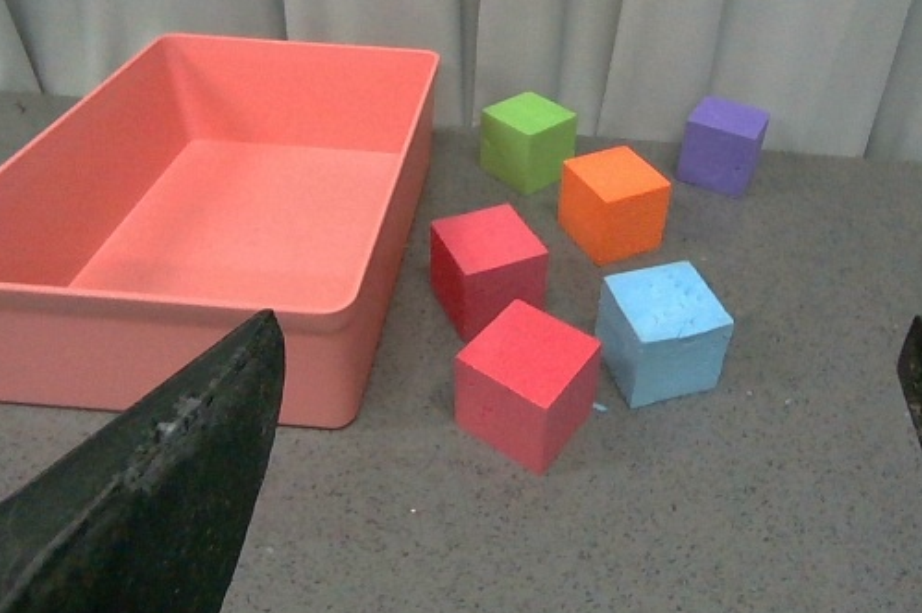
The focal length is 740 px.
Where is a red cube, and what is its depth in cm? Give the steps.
Position in the image: (525, 377)
Opposite edges: (488, 443), (561, 322)
Size in the image = √((561 − 488)² + (443 − 322)²) = 141 px
Real size ≈ 7.9 cm
Distance from the camera = focal length × real size ÷ size in the image = 740 × 7.9 ÷ 141 = 41.5 cm
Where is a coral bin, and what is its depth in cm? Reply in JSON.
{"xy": [237, 176], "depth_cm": 63.6}
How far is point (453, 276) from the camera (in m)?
0.48
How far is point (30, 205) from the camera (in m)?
0.47
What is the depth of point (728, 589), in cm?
36.0
